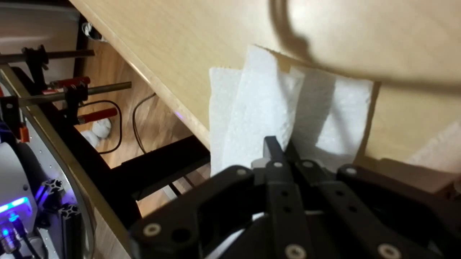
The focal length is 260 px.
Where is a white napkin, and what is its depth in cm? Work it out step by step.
Location: (258, 110)
Edge pixels: (209, 111), (368, 106)
Size in the image = sqrt((368 - 209)^2 + (111 - 106)^2) = 159 px
Real size ≈ 10.6 cm
Depth = focal length * real size / size in the image = 260 * 10.6 / 159 = 17.3 cm
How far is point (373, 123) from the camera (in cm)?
13.8
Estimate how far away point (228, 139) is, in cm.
19.0
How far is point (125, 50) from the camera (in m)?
0.25
